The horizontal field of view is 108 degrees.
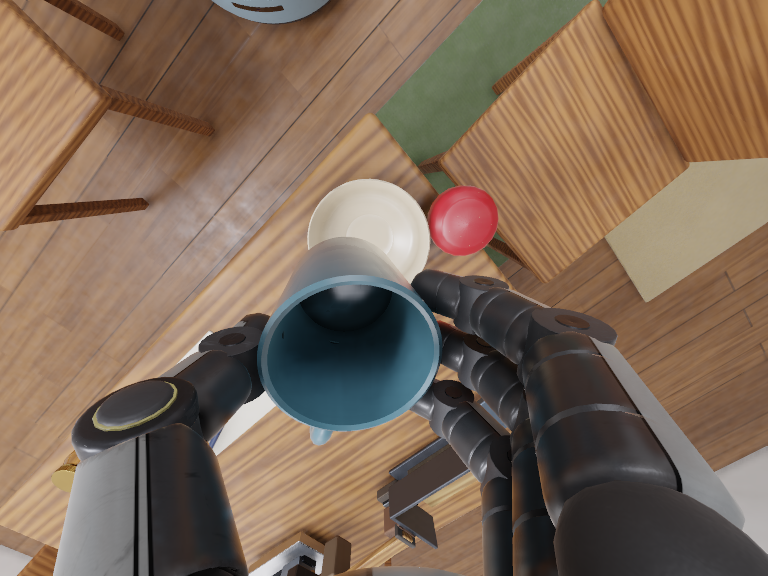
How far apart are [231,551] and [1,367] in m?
2.23

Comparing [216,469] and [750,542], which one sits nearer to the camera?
[750,542]

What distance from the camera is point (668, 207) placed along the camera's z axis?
1143mm

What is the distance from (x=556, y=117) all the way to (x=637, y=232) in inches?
35.13

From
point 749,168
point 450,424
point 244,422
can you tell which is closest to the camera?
point 450,424

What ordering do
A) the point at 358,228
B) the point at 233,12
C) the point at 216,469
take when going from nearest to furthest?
the point at 216,469
the point at 358,228
the point at 233,12

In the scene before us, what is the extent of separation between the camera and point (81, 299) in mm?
1233

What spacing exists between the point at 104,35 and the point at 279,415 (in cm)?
133.0

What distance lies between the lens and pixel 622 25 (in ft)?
1.76

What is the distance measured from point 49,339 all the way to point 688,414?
3291 millimetres

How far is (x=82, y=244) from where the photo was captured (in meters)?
1.15

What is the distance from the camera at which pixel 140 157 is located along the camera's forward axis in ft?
3.42

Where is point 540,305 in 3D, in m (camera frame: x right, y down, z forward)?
(0.056, 0.006, 0.101)

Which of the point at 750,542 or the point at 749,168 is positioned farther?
the point at 749,168

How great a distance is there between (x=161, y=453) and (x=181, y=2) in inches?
54.44

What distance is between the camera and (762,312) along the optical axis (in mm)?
1351

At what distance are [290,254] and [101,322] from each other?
1409mm

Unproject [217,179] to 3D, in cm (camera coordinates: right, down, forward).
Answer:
(-63.8, -41.5, 107.6)

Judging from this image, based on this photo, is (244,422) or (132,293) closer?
(244,422)

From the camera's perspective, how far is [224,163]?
1.06 meters

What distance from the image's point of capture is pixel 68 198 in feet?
3.56

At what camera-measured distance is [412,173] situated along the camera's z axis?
1.374 ft

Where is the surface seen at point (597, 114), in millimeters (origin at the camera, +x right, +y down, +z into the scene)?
(470, -382, 619)
